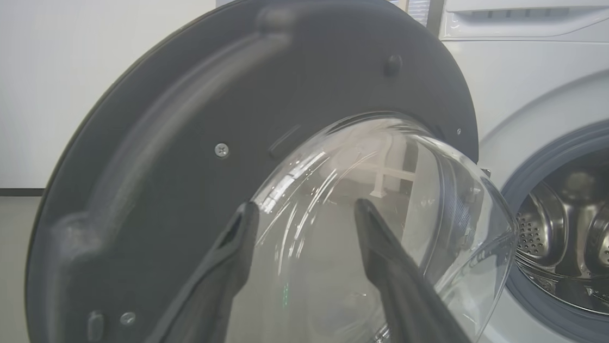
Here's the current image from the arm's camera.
Input: Give the depth of point <584, 156> relative to the camera.
A) 18 cm B) 53 cm C) 31 cm
Output: C
Input: What is the direct line distance between point <272, 28> and point <203, 74>?
A) 9 cm B) 2 cm C) 4 cm
Output: C
Input: what is distance of point <247, 109> to the camera
A) 13 cm B) 8 cm
Output: A
